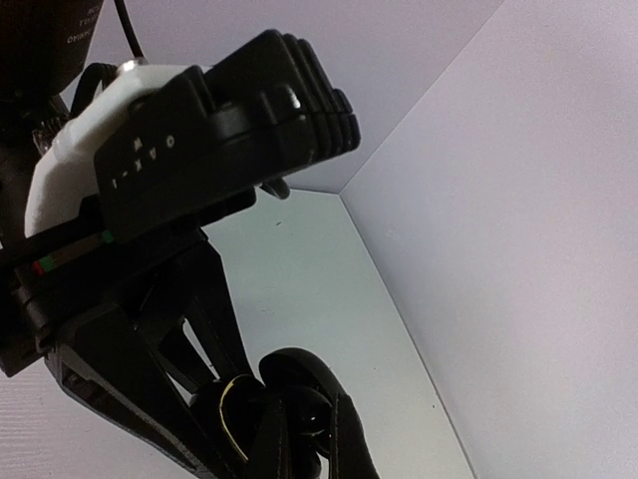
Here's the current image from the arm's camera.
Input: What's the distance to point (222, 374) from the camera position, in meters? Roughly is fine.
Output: approx. 0.11 m
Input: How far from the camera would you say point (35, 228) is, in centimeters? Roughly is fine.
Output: approx. 8 cm
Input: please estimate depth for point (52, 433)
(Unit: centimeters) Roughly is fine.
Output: approx. 24 cm
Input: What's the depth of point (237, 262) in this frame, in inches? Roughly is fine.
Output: approx. 20 in
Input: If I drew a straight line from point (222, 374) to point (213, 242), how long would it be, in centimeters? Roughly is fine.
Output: approx. 41 cm
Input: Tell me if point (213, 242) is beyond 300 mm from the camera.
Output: yes
